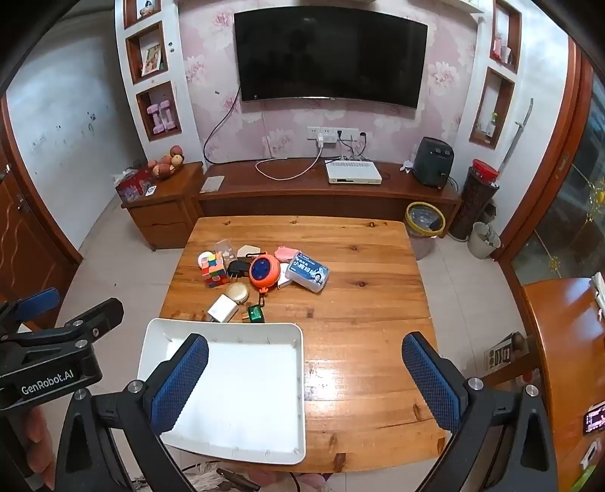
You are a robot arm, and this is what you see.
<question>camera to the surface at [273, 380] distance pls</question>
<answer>Close to 40.0 cm.</answer>
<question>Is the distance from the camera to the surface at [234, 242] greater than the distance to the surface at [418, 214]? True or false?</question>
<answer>False.</answer>
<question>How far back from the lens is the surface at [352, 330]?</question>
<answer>46.3 cm or so.</answer>
